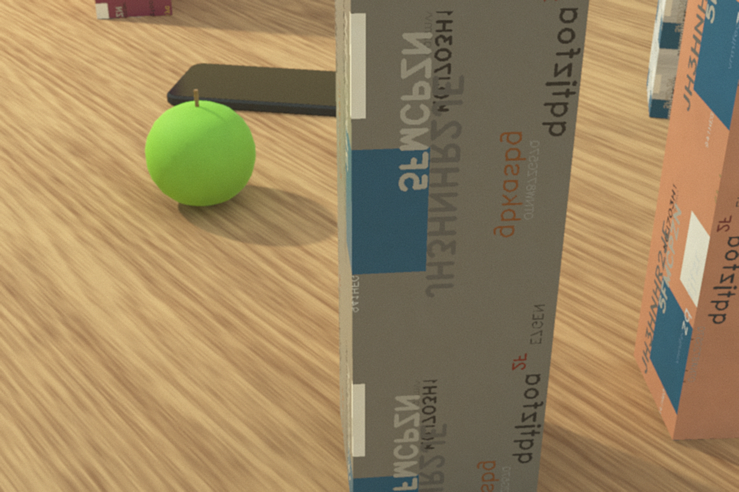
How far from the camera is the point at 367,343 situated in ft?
1.204

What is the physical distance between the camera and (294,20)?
3.121ft

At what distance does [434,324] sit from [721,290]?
0.124m

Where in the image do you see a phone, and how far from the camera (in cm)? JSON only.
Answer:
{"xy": [259, 88], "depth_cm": 78.2}

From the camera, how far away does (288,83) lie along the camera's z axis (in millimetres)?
792

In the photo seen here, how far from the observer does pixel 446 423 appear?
1.273ft

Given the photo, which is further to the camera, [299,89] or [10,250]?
[299,89]

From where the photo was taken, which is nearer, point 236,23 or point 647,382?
point 647,382

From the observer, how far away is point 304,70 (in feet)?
2.678

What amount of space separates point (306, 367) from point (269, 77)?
0.361 m

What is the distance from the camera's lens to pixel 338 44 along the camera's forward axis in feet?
1.211

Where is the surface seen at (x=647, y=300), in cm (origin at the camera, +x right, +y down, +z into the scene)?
(12.5, 2.5, 48.0)

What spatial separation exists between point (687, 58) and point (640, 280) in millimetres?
171

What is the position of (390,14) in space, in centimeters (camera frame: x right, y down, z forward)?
(0.6, -6.8, 31.1)

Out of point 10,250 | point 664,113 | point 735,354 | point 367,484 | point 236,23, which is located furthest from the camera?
point 236,23

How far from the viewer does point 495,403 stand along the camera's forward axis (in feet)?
1.265

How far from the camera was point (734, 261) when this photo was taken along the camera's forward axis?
0.407m

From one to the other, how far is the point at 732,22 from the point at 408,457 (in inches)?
7.65
